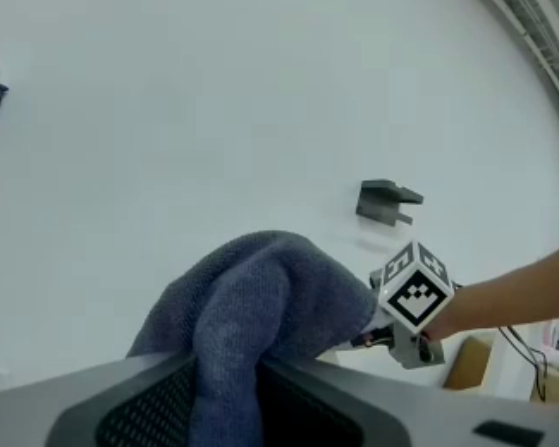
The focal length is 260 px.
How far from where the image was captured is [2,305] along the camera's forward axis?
14.69 inches

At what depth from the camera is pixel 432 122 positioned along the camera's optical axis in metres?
0.881

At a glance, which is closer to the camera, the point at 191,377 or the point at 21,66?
the point at 191,377

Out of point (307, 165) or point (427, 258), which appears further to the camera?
point (307, 165)

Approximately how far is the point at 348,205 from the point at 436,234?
1.435ft

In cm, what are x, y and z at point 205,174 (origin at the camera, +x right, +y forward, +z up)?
(-16.4, 56.2, 11.2)

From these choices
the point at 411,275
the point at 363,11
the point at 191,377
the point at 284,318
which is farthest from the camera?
the point at 363,11

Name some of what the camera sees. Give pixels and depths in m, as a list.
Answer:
- cloth (241,318): 0.100 m

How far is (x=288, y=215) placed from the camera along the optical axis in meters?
0.658

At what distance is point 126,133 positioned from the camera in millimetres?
480

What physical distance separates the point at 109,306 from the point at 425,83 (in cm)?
121.9

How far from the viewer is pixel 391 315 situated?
0.281 metres

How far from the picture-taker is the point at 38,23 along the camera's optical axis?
35.2 cm

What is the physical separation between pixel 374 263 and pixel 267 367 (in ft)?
2.513

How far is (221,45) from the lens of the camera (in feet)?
1.806

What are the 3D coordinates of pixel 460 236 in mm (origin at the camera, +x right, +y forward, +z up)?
(741, 1000, -48)

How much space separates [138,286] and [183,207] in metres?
0.210

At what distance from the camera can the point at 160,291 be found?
53.8 cm
